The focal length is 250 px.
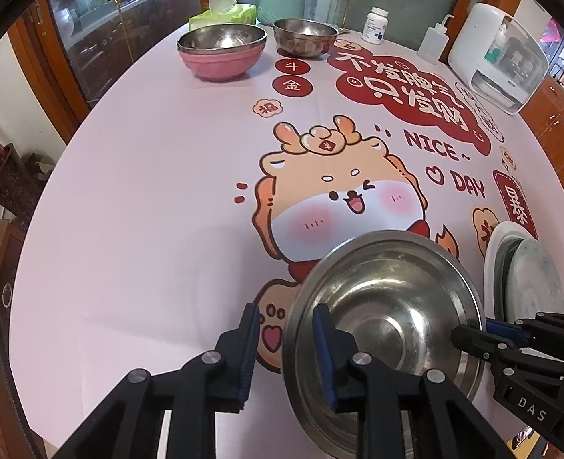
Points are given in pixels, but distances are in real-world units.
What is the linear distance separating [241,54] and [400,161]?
9.07 inches

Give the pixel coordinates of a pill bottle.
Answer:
[376, 26]

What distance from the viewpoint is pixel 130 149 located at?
9.13 inches

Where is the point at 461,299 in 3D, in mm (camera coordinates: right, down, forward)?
(134, 49, 142)

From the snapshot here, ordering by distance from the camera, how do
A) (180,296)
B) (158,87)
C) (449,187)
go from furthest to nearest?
(158,87) → (449,187) → (180,296)

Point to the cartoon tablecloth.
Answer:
(156, 202)

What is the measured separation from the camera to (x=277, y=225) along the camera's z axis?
203 millimetres

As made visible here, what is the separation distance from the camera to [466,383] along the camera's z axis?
4.42 inches

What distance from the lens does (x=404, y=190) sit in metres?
0.23

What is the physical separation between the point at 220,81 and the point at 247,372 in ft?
1.15

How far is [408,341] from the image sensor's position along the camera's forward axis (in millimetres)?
161

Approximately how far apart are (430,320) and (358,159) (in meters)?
0.17

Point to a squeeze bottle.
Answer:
(432, 44)

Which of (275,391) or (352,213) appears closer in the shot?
(275,391)

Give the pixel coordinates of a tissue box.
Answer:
(224, 14)

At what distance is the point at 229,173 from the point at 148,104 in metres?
0.19

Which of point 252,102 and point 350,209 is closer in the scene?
point 350,209

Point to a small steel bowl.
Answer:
(304, 35)

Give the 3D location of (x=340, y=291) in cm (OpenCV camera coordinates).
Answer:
(3.8, 4.0, 15.5)

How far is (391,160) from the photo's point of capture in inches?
9.91

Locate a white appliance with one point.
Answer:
[500,54]

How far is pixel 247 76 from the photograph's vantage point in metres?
0.31

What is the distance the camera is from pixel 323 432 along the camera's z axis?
0.310ft
